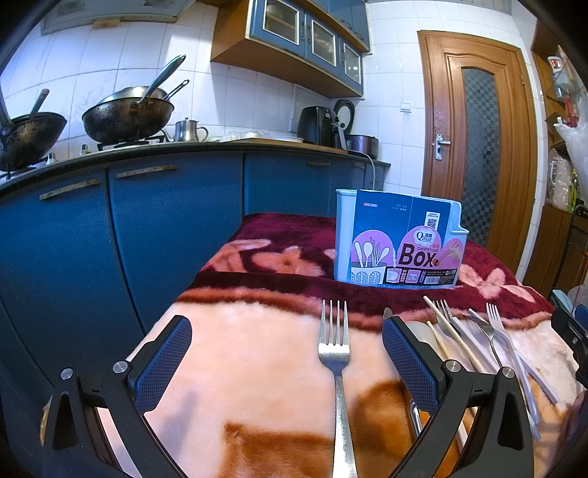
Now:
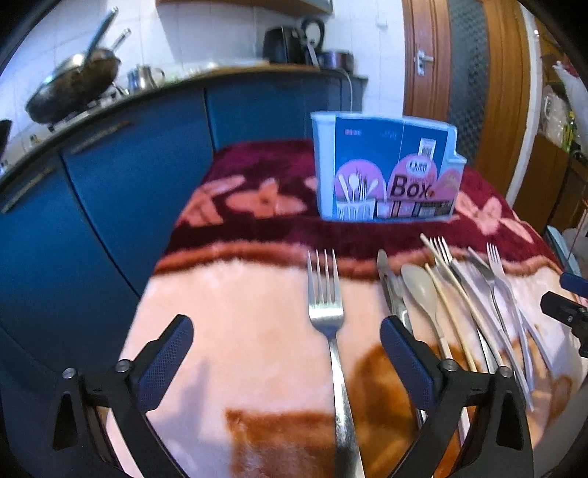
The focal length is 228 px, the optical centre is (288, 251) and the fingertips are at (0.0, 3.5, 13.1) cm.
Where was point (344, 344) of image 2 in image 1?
[349, 380]
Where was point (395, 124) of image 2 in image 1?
[406, 197]
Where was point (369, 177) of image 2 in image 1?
[381, 245]
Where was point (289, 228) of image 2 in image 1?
[307, 284]
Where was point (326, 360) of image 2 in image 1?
[331, 391]
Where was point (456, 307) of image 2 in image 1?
[456, 356]
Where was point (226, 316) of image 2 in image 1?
[241, 344]
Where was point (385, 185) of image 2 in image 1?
[395, 253]
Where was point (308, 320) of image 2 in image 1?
[317, 357]
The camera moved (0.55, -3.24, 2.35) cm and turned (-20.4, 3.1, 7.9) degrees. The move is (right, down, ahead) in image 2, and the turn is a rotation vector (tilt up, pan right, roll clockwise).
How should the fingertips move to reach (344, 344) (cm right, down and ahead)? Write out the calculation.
In image 1: (349, 380)
Lens distortion: too large to triangulate
Estimated depth ≈ 14.3 cm
Right of the camera ≈ 3.8 cm
Down from the camera ≈ 6.4 cm
From the fingertips = (right, down, depth) - fingertips = (3.8, 6.4, 14.3) - (0.0, 3.5, 13.1) = (3.8, 2.9, 1.2) cm
Between the fingers? no
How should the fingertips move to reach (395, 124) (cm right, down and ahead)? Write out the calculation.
In image 1: (406, 197)
Lens distortion: too large to triangulate
Estimated depth ≈ 16.7 cm
Right of the camera ≈ 9.8 cm
Down from the camera ≈ -11.6 cm
From the fingertips = (right, down, depth) - fingertips = (9.8, -11.6, 16.7) - (0.0, 3.5, 13.1) = (9.8, -15.1, 3.6) cm
Between the fingers? no
